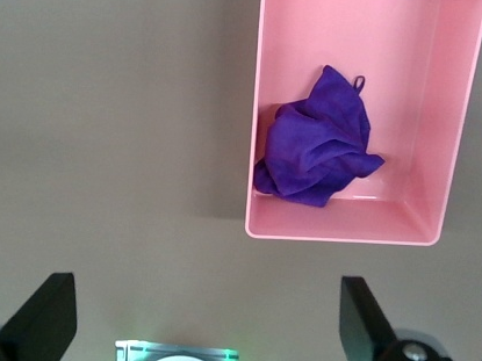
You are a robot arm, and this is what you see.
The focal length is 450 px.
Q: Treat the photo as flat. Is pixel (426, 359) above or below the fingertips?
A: below
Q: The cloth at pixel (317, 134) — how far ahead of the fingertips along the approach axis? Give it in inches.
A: 15.4 inches
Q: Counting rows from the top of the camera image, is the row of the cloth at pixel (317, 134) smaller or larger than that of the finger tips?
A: smaller
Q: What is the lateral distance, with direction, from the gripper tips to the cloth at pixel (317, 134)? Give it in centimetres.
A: 10.7 centimetres to the right
